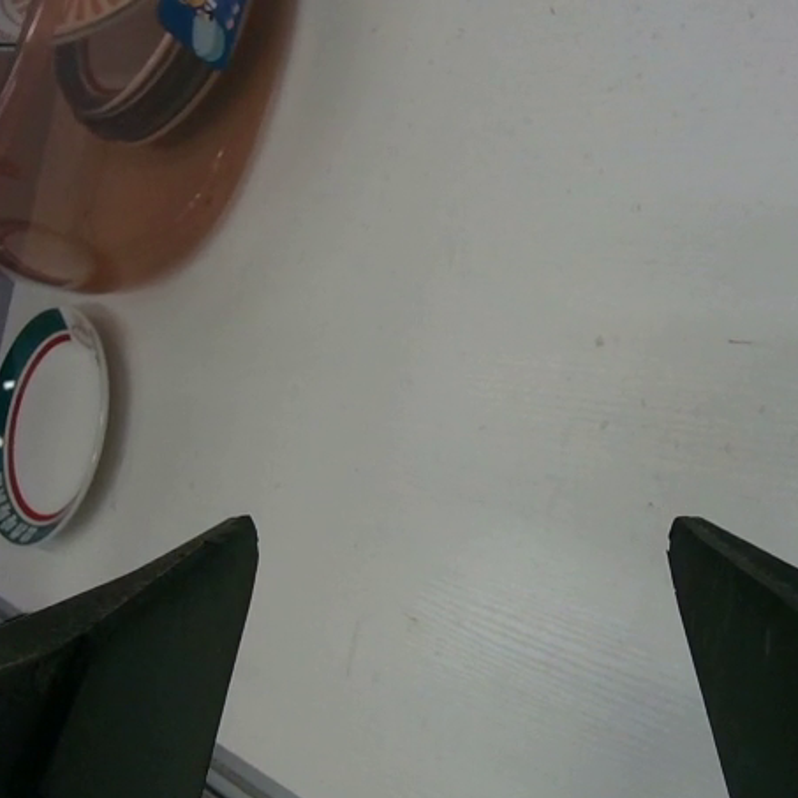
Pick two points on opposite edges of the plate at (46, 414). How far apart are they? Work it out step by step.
Physical size ≈ 19.5 cm
Opposite edges: (21, 545), (69, 308)
Size in pixels = √((69 - 21)² + (545 - 308)²) = 242 px
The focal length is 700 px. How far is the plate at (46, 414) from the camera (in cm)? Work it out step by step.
Distance from the camera = focal length × physical size / size in pixels = 700 × 19.5 / 242 = 56.4 cm
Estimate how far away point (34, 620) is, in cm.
9.2
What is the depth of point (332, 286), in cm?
42.2
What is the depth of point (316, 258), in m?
0.43
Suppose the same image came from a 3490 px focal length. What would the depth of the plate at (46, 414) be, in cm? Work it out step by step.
Distance from the camera = focal length × physical size / size in pixels = 3490 × 19.5 / 242 = 281.2 cm
